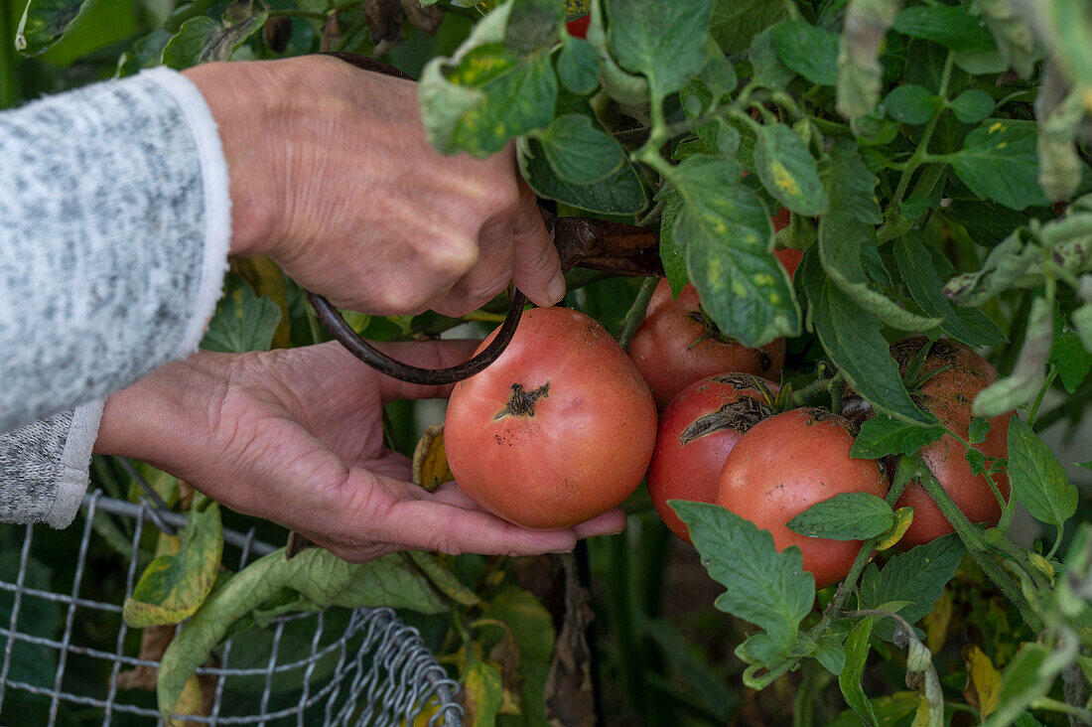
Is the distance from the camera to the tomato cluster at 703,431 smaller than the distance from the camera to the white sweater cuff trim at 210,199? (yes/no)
no
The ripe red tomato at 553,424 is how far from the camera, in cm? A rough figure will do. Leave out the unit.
48
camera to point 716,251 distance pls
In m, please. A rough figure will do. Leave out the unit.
0.38
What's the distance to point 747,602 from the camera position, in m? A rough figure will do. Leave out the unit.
0.40
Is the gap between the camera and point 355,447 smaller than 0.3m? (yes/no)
no
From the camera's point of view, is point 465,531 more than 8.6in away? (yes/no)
yes
